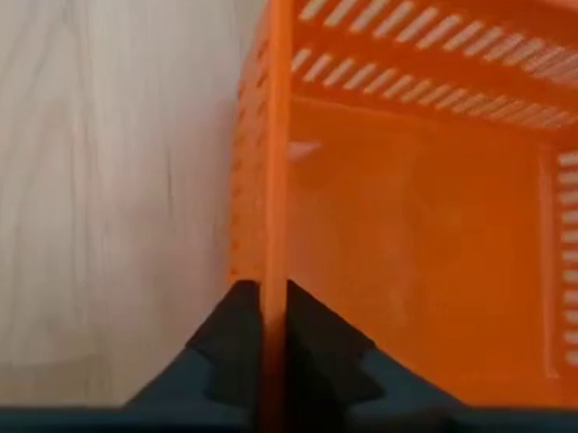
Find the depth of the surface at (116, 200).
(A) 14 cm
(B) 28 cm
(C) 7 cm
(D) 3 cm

A

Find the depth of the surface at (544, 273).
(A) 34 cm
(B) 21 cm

B

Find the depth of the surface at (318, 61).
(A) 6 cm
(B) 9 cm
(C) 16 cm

C

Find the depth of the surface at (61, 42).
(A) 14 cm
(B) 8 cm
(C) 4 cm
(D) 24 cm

A

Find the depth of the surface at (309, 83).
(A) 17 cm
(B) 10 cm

A

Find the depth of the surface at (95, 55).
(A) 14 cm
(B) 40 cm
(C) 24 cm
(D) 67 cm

A

